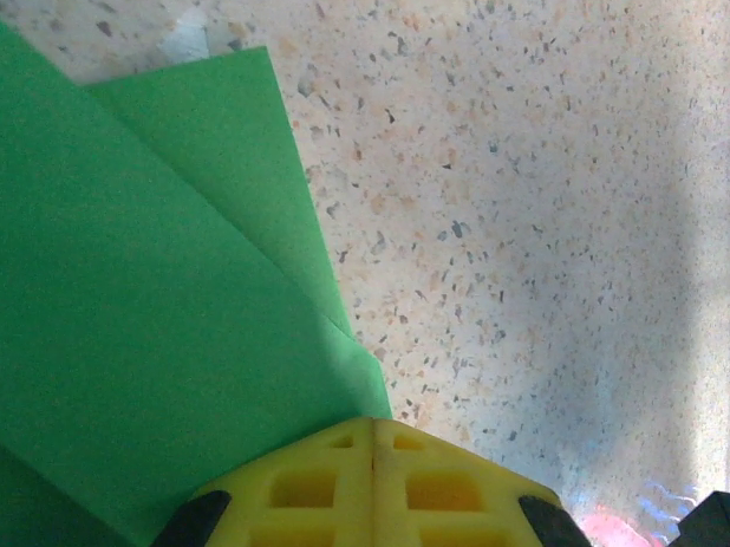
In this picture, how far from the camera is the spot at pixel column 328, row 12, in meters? 0.09 m.
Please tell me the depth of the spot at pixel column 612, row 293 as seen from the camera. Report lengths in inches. 7 in.
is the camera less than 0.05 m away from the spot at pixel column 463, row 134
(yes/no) No.
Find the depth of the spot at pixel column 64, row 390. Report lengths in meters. 0.06 m.
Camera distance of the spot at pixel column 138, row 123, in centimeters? 6 cm.
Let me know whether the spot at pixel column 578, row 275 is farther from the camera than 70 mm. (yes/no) Yes.
